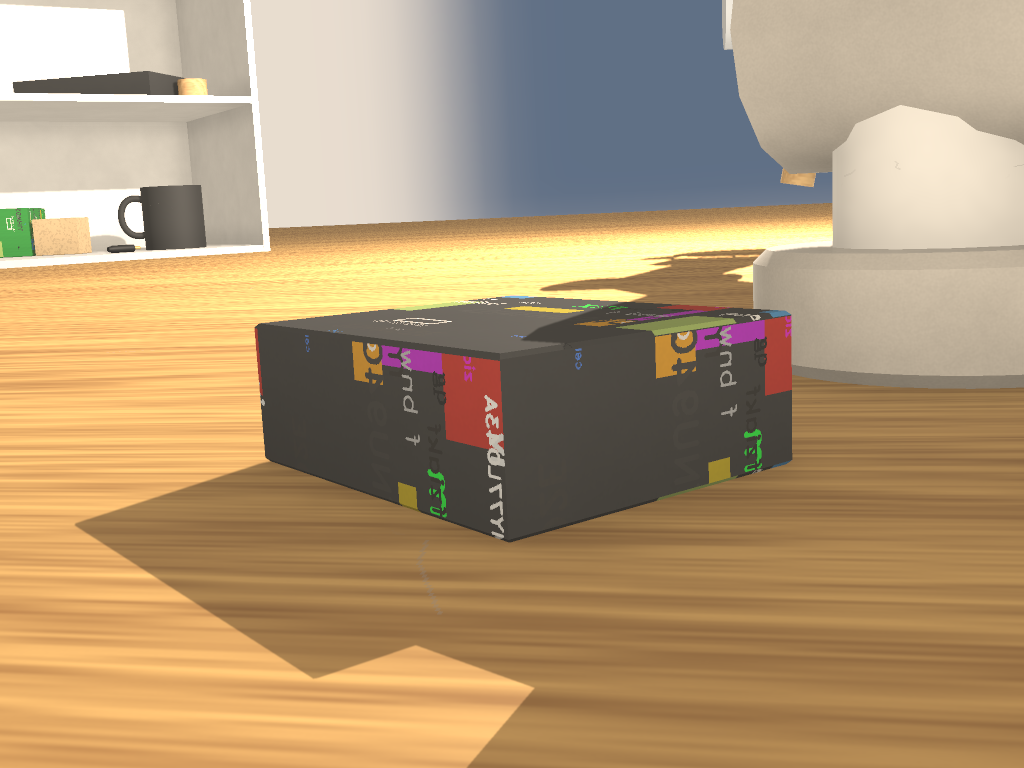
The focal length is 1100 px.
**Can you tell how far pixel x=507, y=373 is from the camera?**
16.7 cm

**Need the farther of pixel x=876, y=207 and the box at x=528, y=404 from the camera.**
pixel x=876, y=207

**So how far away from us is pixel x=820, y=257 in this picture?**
29.9 cm

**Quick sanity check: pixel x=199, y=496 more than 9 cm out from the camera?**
yes

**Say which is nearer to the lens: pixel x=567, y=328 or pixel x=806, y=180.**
pixel x=567, y=328

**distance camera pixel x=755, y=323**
20.1 cm

